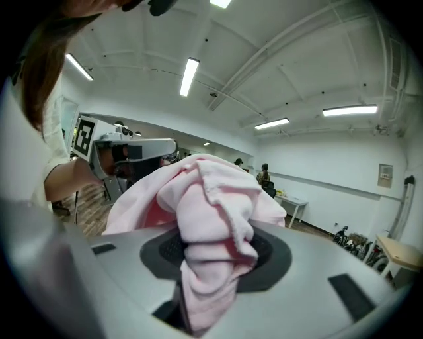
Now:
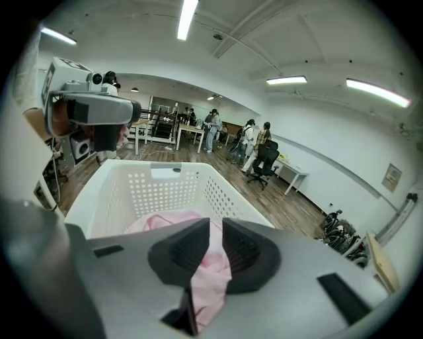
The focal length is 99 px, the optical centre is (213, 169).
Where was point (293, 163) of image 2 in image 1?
[291, 195]
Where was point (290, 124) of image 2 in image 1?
[281, 160]
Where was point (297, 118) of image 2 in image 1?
[286, 153]
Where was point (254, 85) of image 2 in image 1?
[244, 131]
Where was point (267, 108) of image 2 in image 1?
[258, 149]
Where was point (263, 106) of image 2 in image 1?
[254, 148]
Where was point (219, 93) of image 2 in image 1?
[212, 140]
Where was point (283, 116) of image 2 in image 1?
[273, 154]
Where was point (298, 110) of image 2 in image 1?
[286, 147]
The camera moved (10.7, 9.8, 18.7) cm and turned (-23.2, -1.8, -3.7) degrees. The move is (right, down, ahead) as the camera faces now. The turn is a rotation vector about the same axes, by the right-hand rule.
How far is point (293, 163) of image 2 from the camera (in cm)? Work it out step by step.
Match in image 1: (291, 195)
Lens distortion: too large to triangulate
Depth ≈ 320.1 cm
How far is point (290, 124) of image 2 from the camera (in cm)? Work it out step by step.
Match in image 1: (281, 160)
Lens distortion: too large to triangulate
Depth ≈ 320.2 cm
